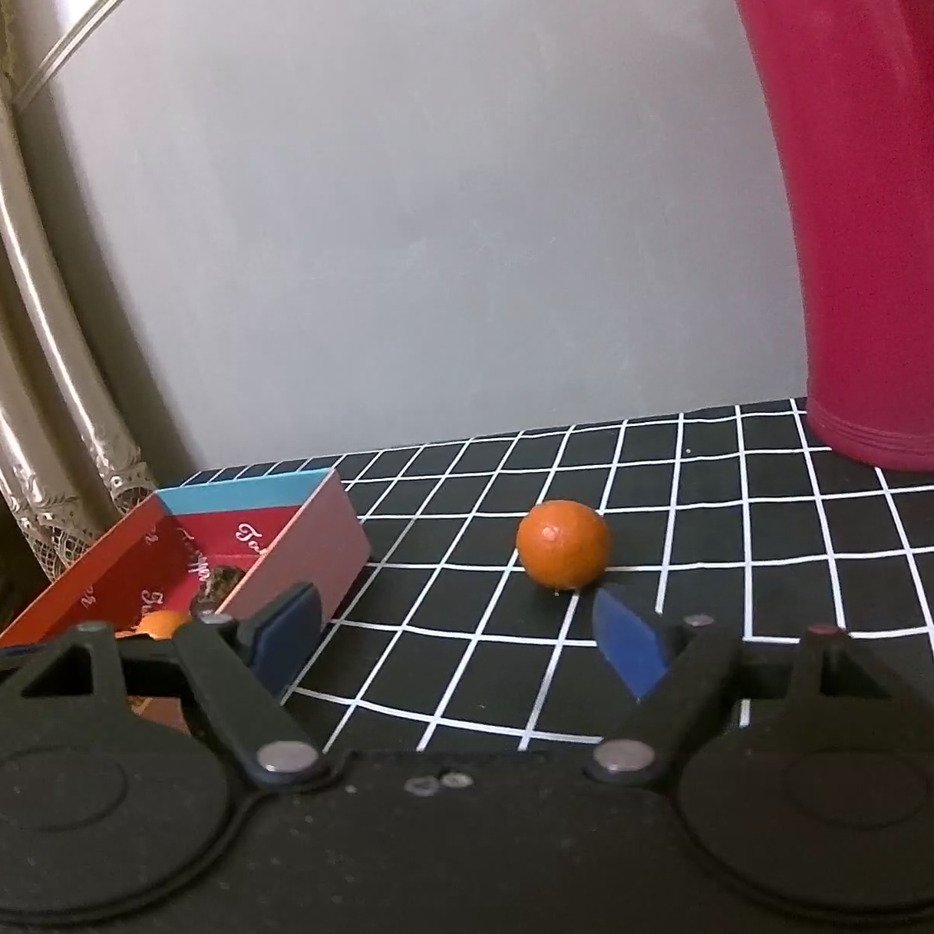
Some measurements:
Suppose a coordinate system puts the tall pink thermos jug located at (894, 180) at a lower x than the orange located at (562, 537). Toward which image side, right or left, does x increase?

Left

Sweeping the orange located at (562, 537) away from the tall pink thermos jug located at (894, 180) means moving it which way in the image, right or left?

Left

